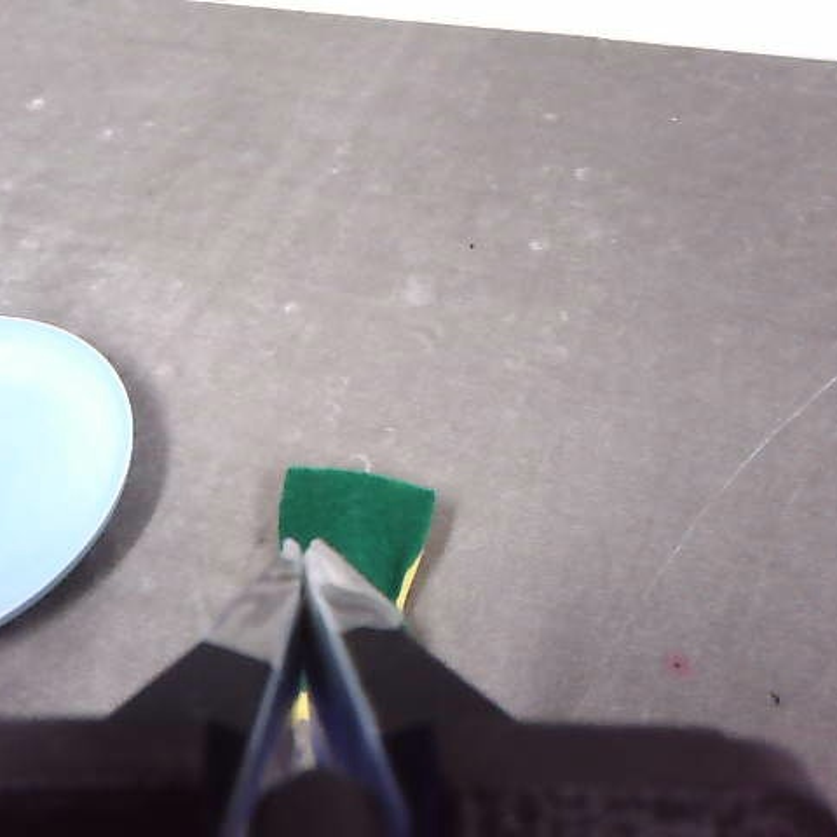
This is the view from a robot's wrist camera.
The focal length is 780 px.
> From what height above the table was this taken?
32.3 centimetres
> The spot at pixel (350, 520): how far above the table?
3.6 centimetres
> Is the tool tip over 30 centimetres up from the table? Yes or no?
No
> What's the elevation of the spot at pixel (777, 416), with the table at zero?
0.0 centimetres
